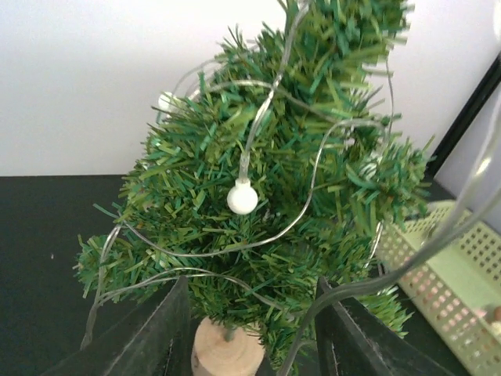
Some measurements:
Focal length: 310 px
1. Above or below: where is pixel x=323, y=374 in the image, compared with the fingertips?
Below
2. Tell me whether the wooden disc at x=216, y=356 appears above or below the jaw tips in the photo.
Below
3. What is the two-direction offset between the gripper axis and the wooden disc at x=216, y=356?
Left: 4 centimetres; down: 23 centimetres
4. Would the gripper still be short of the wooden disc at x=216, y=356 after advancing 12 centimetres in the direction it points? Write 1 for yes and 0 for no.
1
